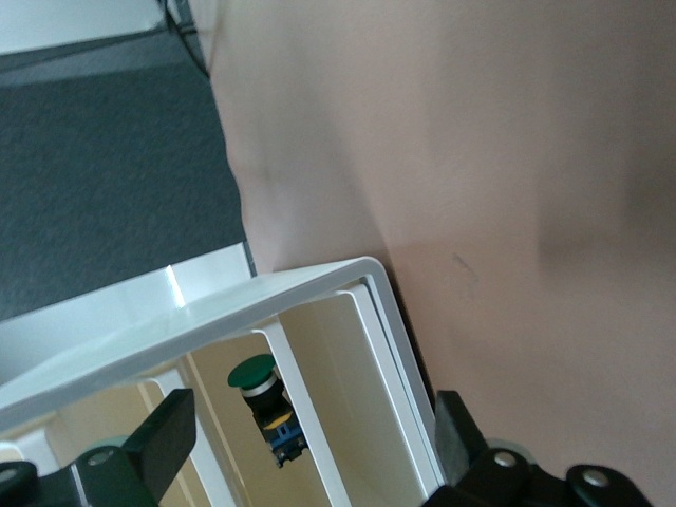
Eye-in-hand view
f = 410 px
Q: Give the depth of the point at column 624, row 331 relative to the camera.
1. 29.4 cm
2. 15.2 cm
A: 2
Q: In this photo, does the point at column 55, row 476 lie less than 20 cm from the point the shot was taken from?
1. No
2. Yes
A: 2
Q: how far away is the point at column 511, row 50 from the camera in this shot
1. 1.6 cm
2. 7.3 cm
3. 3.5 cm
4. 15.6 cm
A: 4
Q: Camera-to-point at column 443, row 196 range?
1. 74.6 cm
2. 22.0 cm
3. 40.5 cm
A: 2
